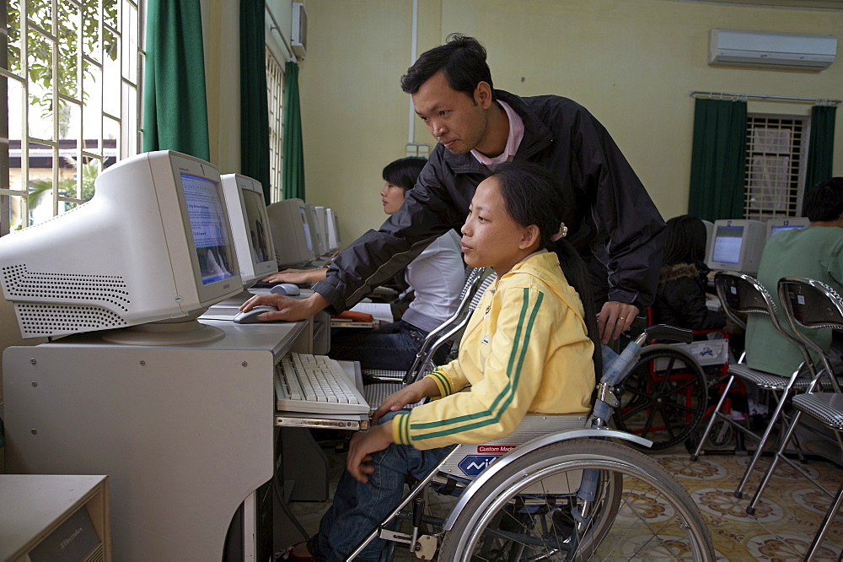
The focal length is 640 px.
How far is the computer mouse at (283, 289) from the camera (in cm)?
201.6
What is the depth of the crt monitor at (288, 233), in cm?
304.1
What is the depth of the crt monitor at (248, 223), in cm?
210.9
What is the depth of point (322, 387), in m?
1.286
